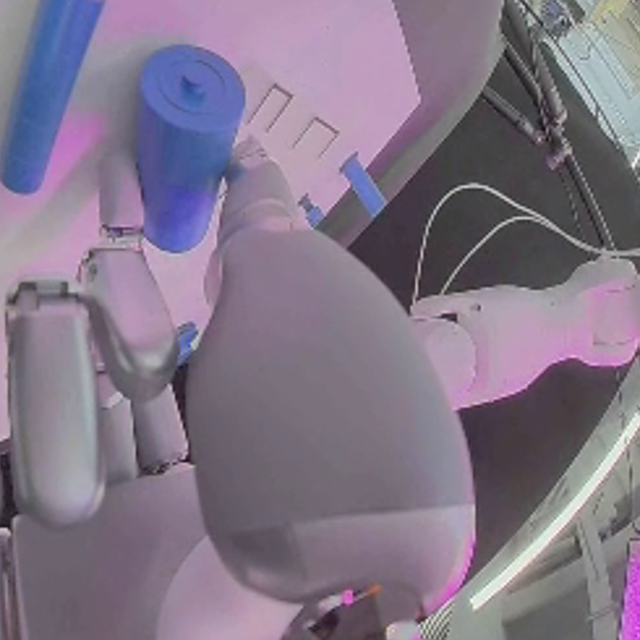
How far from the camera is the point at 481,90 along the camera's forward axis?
65.0cm

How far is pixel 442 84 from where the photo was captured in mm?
375

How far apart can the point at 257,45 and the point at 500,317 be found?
0.418 metres

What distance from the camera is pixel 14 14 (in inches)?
1.78

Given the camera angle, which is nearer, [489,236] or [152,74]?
[152,74]

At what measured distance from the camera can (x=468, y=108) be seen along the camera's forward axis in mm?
671

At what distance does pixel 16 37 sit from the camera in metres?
0.049

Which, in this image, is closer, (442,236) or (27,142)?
(27,142)

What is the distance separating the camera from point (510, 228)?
27.95 inches

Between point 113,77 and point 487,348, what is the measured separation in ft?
1.469

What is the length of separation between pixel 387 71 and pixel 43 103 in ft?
0.761

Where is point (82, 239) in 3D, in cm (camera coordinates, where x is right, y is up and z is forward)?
(-9.9, 2.6, 12.3)

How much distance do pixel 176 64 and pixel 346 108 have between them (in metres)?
0.160

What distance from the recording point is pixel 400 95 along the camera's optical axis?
288 mm

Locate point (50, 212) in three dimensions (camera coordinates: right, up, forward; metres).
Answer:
(-0.096, 0.030, 0.099)

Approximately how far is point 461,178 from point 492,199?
0.246 ft

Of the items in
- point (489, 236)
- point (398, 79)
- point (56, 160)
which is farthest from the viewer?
point (489, 236)

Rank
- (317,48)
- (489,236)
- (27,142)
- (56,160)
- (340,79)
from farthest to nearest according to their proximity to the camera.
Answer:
1. (489,236)
2. (340,79)
3. (317,48)
4. (56,160)
5. (27,142)

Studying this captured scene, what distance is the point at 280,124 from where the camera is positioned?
15.1 centimetres

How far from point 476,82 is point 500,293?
29.5 centimetres

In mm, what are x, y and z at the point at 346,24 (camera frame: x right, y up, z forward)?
(21, 114, 153)

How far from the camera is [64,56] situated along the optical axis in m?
0.053

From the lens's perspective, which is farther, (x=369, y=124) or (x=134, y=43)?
(x=369, y=124)
